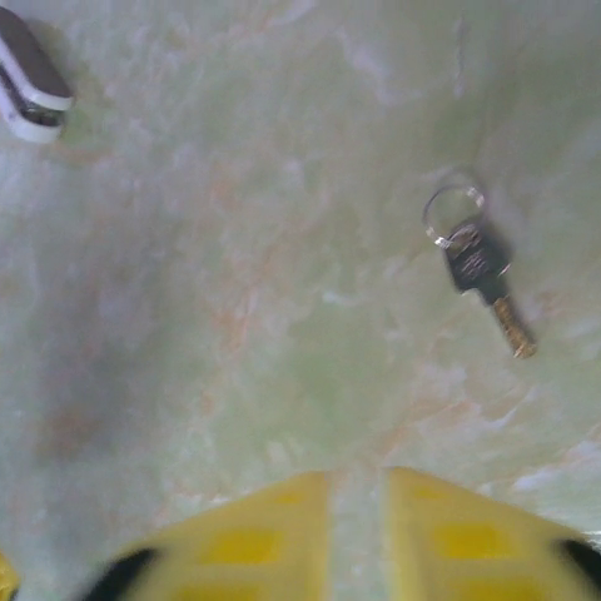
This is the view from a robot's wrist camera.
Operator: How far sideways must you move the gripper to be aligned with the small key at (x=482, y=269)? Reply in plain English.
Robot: Measured sideways from the fingers, the position of the small key at (x=482, y=269) is 48 millimetres to the right.
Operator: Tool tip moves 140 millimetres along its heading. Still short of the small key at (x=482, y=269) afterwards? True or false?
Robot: False.
